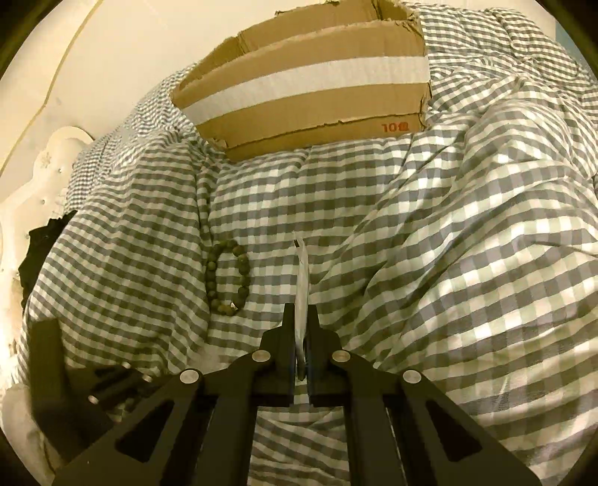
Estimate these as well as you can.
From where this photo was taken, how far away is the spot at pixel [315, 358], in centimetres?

8.0 cm from the camera.

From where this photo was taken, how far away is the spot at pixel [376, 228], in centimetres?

18.0 cm from the camera.

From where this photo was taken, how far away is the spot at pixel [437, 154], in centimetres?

17.0 cm from the camera.

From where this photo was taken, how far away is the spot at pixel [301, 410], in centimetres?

15.9 cm from the camera.

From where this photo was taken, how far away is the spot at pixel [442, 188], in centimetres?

16.3 cm from the camera.

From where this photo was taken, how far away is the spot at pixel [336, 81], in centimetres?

15.8 cm from the camera.

